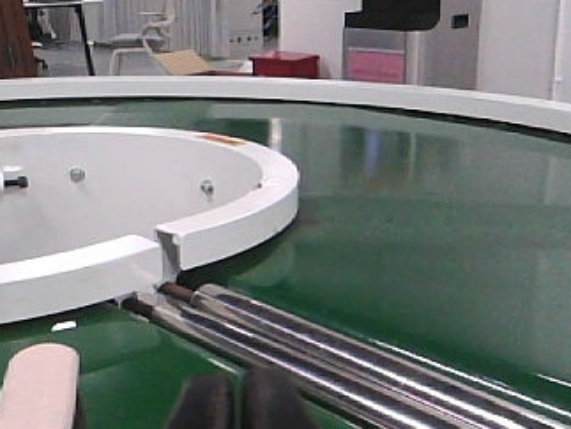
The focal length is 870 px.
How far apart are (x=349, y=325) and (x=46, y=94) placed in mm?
1186

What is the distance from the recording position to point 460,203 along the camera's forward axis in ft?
3.107

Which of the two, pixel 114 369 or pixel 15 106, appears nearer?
pixel 114 369

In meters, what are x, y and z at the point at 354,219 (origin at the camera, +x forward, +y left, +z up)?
(0.894, -0.070, -0.005)

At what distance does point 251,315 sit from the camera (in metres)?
0.650

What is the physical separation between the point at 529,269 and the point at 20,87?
1200 millimetres

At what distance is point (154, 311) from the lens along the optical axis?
660 millimetres

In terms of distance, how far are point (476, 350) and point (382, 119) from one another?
0.875 metres

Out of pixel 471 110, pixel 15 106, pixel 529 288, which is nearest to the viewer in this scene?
pixel 529 288

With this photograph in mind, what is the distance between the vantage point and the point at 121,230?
1.136 m

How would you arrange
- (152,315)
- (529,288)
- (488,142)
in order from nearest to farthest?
(152,315) → (529,288) → (488,142)

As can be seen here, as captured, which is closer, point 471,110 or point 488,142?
point 488,142

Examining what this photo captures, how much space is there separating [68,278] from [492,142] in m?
0.774

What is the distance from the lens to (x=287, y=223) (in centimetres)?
84.2

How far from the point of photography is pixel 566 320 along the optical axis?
0.650 m

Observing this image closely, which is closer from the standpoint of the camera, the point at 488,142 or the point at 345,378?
the point at 345,378

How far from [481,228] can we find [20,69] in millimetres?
1494

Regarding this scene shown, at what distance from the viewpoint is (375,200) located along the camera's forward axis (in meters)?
0.966

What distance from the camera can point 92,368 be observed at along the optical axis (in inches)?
22.45

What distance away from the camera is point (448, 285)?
71.6 cm

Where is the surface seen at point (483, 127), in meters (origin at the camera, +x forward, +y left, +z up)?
(1.349, -0.299, 0.132)

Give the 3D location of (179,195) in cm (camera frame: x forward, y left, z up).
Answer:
(110.5, 13.4, 2.5)

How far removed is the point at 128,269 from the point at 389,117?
0.849 meters
